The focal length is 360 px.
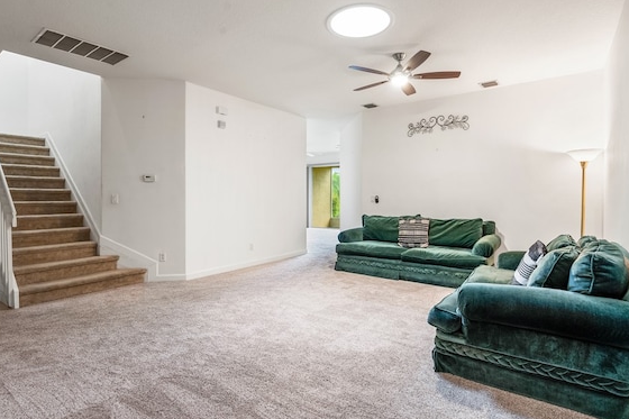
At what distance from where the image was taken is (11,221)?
3.57 meters

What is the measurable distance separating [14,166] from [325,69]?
4.74 metres

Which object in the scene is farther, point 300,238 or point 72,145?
point 300,238

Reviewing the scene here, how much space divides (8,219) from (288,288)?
2935 mm

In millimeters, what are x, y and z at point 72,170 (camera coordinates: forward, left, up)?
(5372, 3621, 593)

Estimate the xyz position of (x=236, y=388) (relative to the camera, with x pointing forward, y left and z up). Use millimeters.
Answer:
(2072, 444, -1015)

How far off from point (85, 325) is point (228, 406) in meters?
1.91

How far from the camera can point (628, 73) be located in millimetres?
2615

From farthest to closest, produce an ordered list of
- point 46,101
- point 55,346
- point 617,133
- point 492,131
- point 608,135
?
point 46,101 > point 492,131 > point 608,135 > point 617,133 > point 55,346

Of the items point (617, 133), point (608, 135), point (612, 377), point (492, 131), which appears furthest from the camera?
point (492, 131)

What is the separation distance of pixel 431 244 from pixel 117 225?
4.21 meters

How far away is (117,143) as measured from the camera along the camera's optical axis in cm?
462

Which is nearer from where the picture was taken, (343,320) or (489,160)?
(343,320)

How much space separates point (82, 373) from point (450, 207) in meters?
4.77

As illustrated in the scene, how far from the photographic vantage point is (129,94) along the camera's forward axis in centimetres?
459

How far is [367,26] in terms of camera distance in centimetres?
306

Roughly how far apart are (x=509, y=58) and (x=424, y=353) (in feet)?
10.7

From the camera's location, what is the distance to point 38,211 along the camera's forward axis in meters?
4.94

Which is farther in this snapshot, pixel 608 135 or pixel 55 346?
pixel 608 135

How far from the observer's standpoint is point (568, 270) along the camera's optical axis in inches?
80.5

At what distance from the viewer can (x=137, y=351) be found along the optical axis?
2.57 m

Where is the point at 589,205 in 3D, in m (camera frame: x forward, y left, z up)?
(4.28, -3.31, 0.06)

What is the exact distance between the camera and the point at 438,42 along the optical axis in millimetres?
3389
